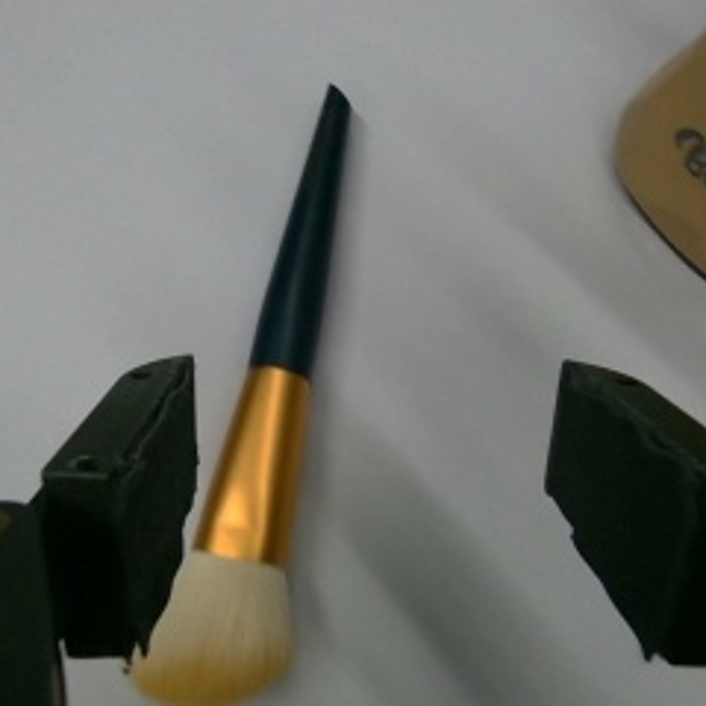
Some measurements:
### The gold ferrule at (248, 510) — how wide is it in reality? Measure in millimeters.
It measures about 18 millimeters.

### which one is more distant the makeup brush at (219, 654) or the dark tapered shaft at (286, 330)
My answer is the dark tapered shaft.

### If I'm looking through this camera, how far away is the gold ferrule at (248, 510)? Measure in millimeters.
About 148 millimeters from the camera.

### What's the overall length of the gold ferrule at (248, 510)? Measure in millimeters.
About 45 millimeters, I think.

